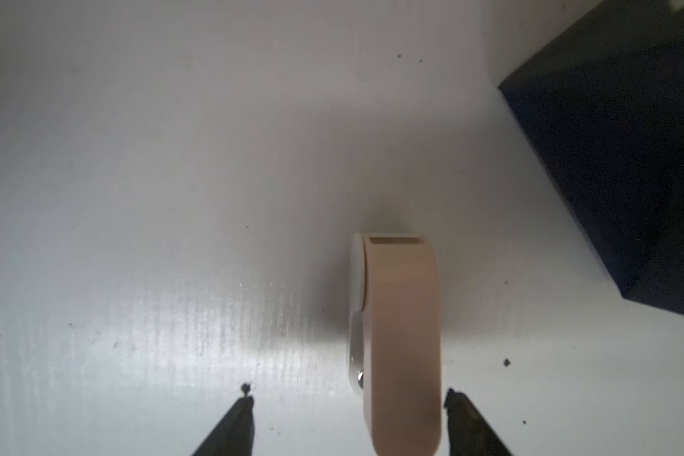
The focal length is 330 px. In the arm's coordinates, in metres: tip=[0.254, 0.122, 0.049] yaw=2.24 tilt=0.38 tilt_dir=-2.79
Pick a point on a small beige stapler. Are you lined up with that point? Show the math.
Small beige stapler: at (400, 349)
Going straight down, the gripper lands at: (334, 346)
Offset right in the picture: about 0.016 m
Offset up in the picture: about 0.018 m
Picture right, in the arm's axes = (cos(yaw), sin(yaw)) = (cos(2.24), sin(2.24)) = (-0.620, 0.784)
Picture up, in the arm's axes = (-sin(yaw), cos(yaw)) = (-0.784, -0.620)
Move = offset right * picture right + offset up * picture up = 0.016 * (-0.620, 0.784) + 0.018 * (-0.784, -0.620) = (-0.024, 0.001) m
Target = tip + move = (0.254, 0.122) + (-0.024, 0.001) = (0.230, 0.123) m
Distance to move = sqrt((-0.024)^2 + 0.001^2) = 0.024 m
Lined up (within 0.02 m)? 0.024 >= 0.02, so no
